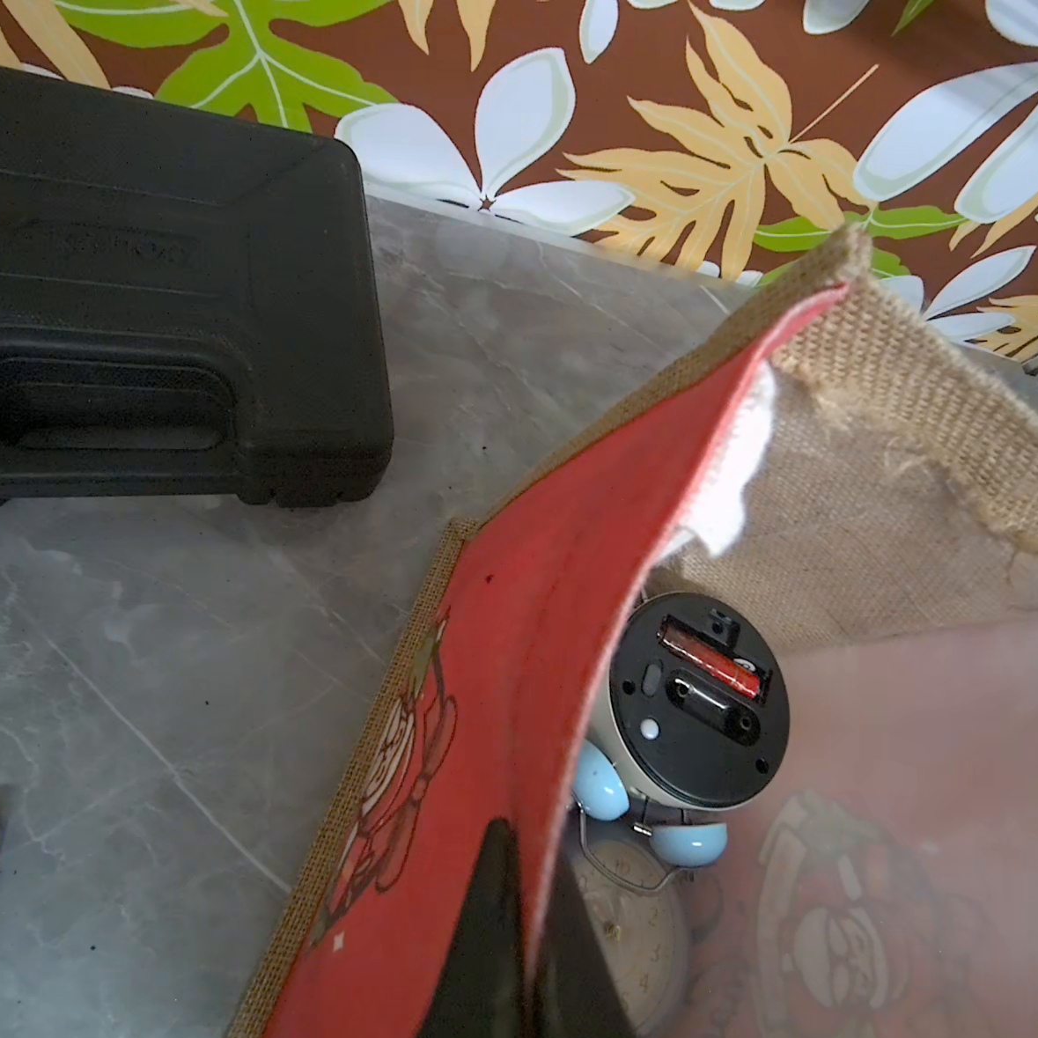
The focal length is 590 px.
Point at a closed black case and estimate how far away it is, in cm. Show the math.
Position in the image: (44, 275)
Edge pixels: (22, 497), (111, 93)
Size in pixels = sqrt((111 - 22)**2 + (497 - 93)**2) = 414 px
Real size ~ 18.6 cm
Depth = focal length * real size / size in pixels = 590 * 18.6 / 414 = 26.5 cm
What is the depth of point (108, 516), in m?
0.280
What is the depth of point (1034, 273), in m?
0.599
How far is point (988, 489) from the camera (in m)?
0.152
